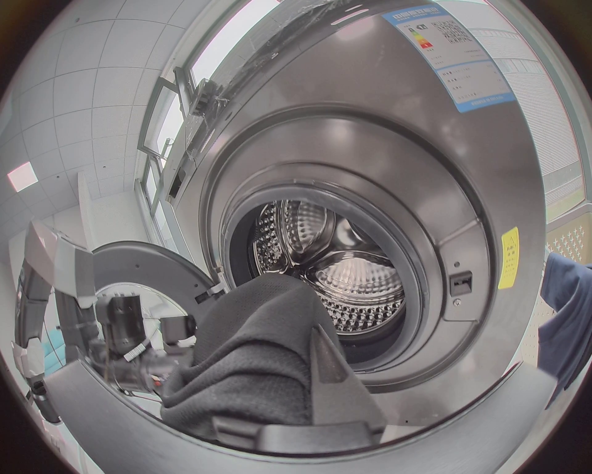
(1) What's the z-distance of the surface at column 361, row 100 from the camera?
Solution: 3.7 in.
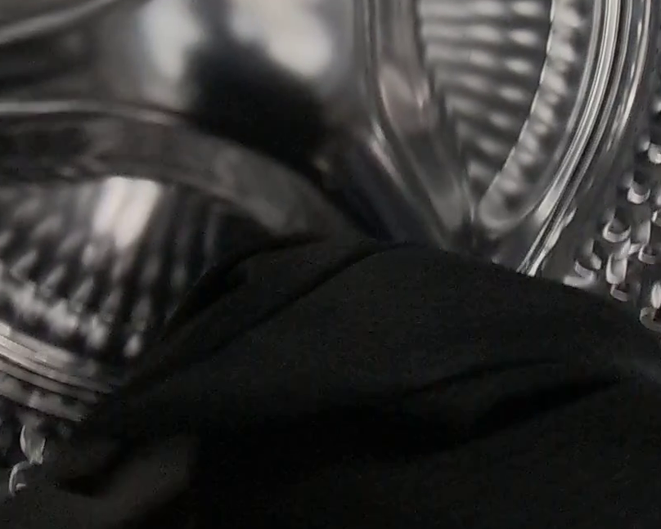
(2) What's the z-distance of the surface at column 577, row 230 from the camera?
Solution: 10.5 in.
